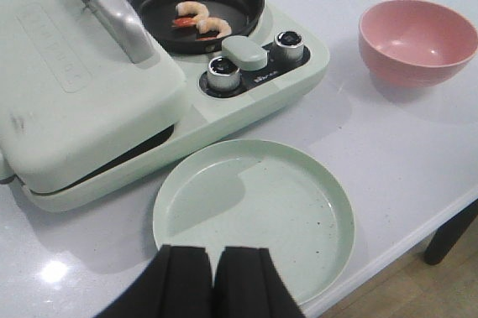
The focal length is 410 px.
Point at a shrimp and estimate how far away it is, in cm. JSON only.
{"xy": [187, 21], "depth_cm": 48.9}
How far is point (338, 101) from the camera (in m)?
0.498
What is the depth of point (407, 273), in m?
1.188
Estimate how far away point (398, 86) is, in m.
0.511
